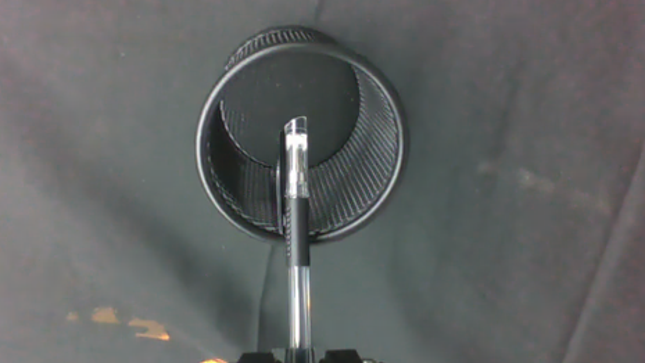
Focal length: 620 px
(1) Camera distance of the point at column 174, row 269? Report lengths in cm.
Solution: It's 37.4 cm away.
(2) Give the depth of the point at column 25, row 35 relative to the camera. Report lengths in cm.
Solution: It's roughly 32.4 cm from the lens.
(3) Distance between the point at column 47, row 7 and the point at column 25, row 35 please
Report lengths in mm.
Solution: roughly 19 mm
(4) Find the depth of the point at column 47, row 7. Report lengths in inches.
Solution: The camera is 12.6 in from the point at column 47, row 7.
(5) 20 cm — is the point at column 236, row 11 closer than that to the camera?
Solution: No.
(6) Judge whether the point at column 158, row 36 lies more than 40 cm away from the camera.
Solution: No.
